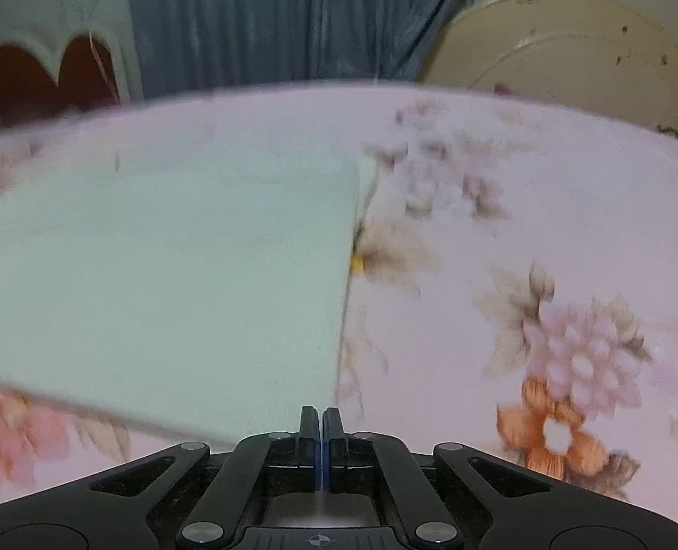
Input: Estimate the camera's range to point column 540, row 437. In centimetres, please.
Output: 15.6 centimetres
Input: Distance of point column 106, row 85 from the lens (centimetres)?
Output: 142.0 centimetres
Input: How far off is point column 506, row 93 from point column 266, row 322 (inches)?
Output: 63.9 inches
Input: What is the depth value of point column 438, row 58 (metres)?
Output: 1.364 metres
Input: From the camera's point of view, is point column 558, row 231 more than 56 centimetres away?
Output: No
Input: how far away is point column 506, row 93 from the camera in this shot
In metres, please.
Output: 1.422 metres
